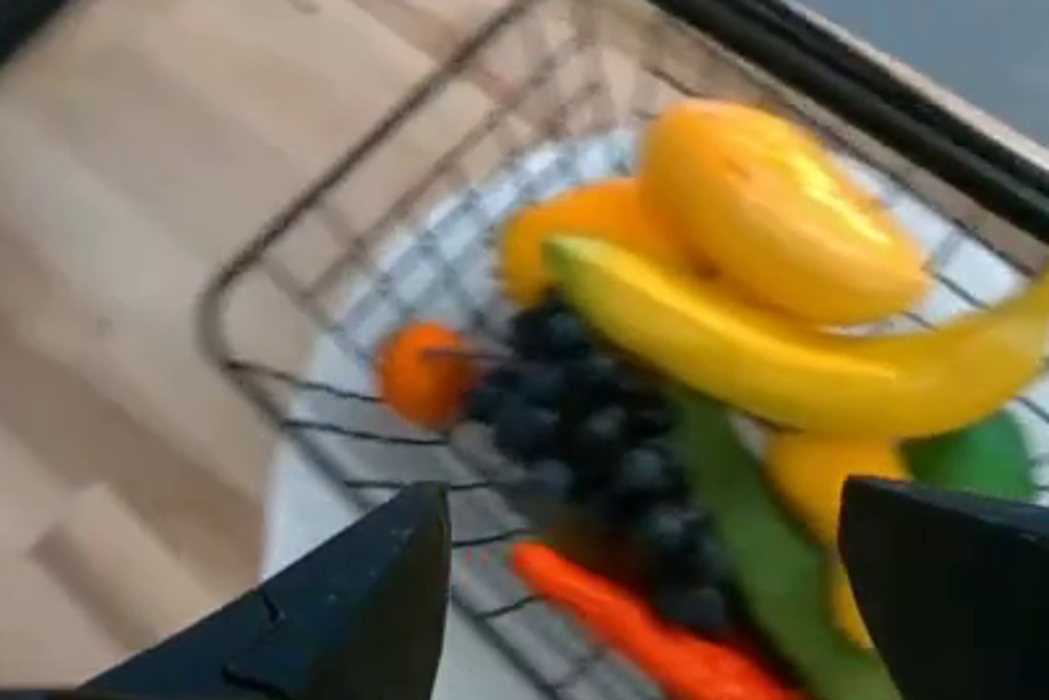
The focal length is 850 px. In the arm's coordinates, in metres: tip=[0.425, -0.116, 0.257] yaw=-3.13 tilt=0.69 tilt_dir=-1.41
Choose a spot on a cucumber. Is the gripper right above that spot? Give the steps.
Cucumber: at (768, 547)
Going straight down, the gripper lands at: (669, 604)
Gap right in the picture ≈ 0.038 m
Gap up in the picture ≈ 0.023 m
Picture right, in the arm's axes = (cos(yaw), sin(yaw)) = (cos(-3.13), sin(-3.13)) = (-1.000, -0.012)
Picture up, in the arm's axes = (-sin(yaw), cos(yaw)) = (0.012, -1.000)
Move = gap right × picture right + gap up × picture up = 0.038 × (-1.000, -0.012) + 0.023 × (0.012, -1.000) = (-0.038, -0.023) m
Goal = tip + move = (0.425, -0.116) + (-0.038, -0.023) = (0.387, -0.139) m
Length of the move = √((-0.038)² + (-0.023)²) = 0.044 m
Lined up (within 0.02 m)? 0.044 ≥ 0.02, so no
